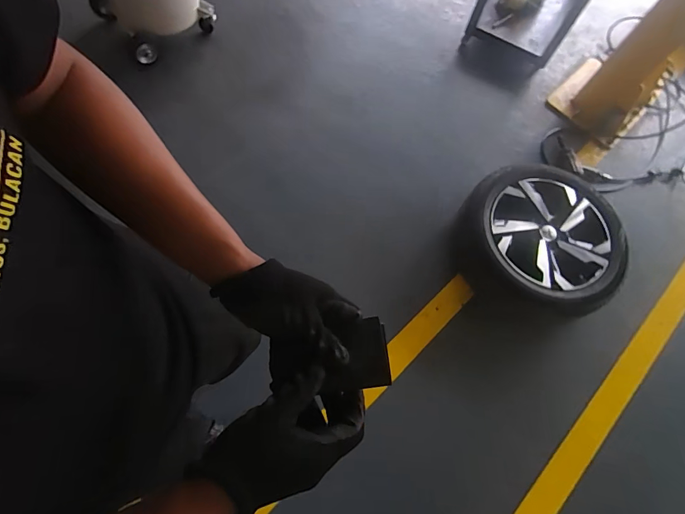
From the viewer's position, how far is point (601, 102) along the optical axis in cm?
184.8

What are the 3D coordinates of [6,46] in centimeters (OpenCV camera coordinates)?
(-20.3, -12.7, 23.0)

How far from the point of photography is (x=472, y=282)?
1568 mm

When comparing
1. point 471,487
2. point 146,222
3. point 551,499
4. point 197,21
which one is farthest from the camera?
point 197,21

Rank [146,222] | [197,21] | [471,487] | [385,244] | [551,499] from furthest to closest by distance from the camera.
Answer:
[197,21] → [385,244] → [551,499] → [471,487] → [146,222]

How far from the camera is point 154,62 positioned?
1813mm

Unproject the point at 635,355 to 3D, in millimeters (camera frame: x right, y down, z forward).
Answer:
(1168, 395, 1522)

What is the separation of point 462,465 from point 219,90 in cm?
189.0

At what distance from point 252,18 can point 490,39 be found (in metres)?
1.264

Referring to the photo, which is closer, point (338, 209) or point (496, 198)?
point (496, 198)

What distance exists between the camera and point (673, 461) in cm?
118.1

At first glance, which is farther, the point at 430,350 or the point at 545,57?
the point at 545,57

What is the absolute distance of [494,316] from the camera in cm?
150.1

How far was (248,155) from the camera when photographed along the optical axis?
179.7cm

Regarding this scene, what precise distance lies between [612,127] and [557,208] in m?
0.700

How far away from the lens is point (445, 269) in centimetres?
155.7

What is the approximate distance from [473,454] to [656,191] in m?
1.587

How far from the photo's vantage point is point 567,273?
1.394m

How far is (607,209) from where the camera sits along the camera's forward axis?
1519 mm

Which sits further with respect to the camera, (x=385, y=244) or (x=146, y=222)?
(x=385, y=244)

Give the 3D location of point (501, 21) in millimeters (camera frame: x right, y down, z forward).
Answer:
(862, -1274, 2062)

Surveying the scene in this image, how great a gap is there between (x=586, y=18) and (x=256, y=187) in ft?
7.117

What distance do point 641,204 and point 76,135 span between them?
7.303ft
